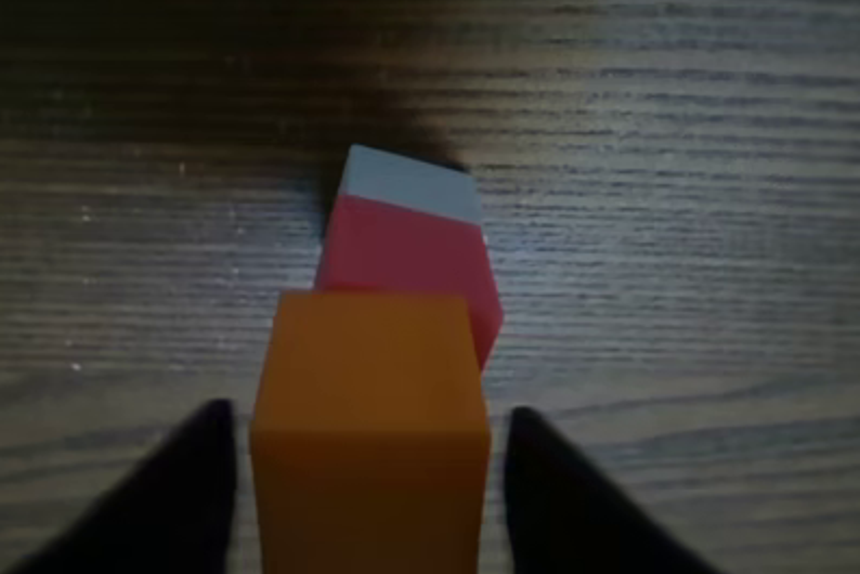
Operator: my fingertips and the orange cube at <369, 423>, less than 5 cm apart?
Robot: Yes
